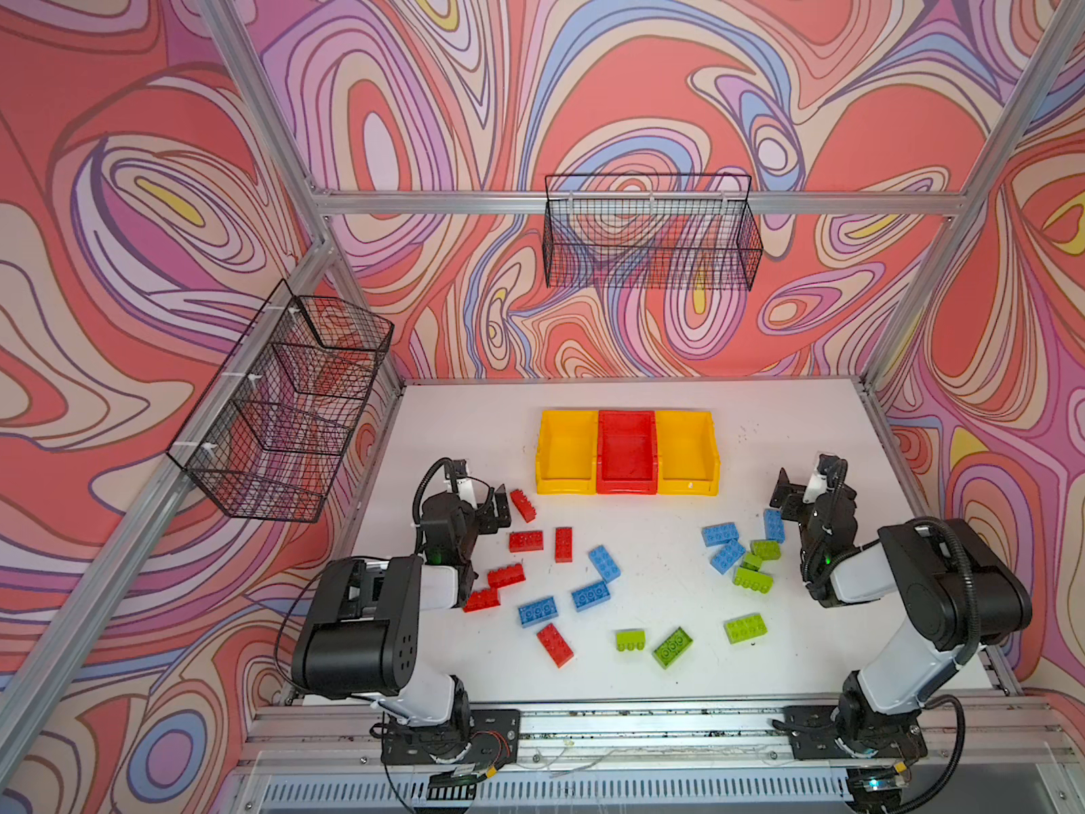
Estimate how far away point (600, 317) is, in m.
1.160
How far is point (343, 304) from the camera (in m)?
0.842
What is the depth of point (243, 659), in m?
0.746
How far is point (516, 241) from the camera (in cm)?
101.7
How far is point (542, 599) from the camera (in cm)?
88.3
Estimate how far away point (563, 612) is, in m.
0.875
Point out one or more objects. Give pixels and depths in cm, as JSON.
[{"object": "blue lego brick", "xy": [593, 595], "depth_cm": 87.2}, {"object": "small green lego brick", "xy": [763, 549], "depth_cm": 93.5}, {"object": "blue lego brick", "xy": [715, 534], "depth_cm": 95.1}, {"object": "blue lego brick right upright", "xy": [774, 521], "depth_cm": 97.1}, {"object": "blue lego brick", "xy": [543, 609], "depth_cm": 85.7}, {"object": "green lego brick", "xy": [740, 629], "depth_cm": 84.2}]
